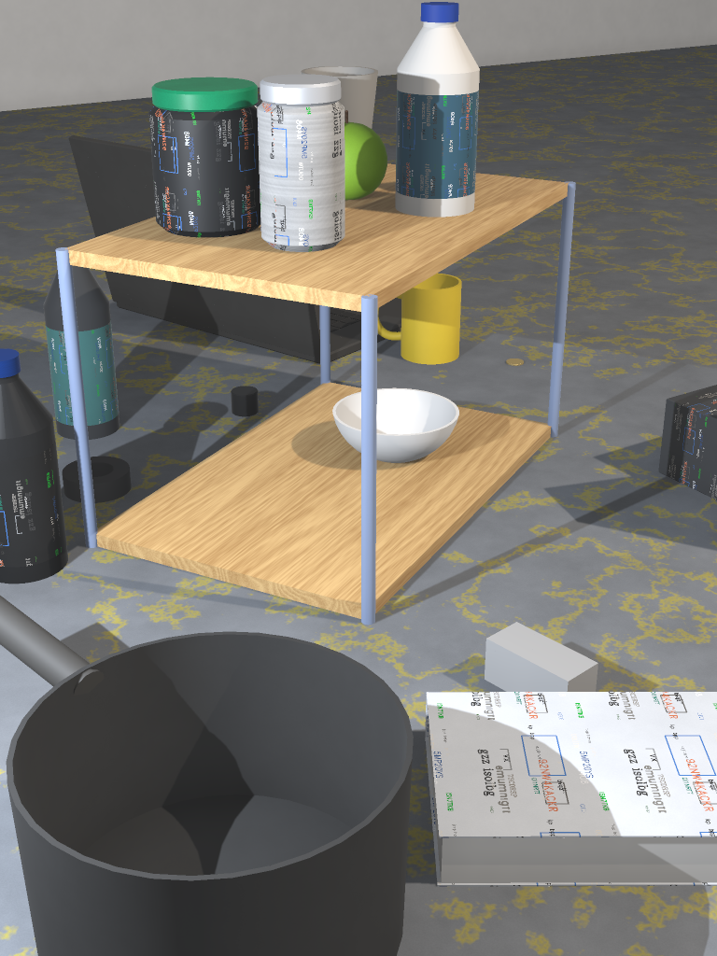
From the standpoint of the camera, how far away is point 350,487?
113.9 cm

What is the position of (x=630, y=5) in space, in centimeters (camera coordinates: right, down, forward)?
(86.7, -150.6, 406.3)

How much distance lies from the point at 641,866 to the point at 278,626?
1.129ft

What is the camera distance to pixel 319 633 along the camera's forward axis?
3.084 ft

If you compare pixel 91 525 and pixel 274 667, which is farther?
pixel 91 525

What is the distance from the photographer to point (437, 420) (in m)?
1.23

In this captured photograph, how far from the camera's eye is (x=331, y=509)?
110.0 centimetres

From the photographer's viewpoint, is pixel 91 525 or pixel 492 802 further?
pixel 91 525

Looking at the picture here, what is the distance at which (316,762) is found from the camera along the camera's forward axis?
74.3 cm

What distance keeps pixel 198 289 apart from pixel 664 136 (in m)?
1.59

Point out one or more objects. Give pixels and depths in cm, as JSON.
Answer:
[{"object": "jar", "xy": [205, 156], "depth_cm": 95.7}, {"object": "bowl", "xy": [400, 419], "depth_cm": 124.4}]

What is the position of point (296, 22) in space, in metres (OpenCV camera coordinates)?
(-0.167, -1.223, 3.429)

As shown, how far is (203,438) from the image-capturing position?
4.164 ft

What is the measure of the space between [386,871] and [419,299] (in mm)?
914

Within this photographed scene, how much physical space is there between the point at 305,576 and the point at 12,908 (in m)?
0.37

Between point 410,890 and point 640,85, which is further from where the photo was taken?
point 640,85

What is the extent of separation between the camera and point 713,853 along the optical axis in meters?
0.70

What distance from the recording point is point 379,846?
1.950 ft
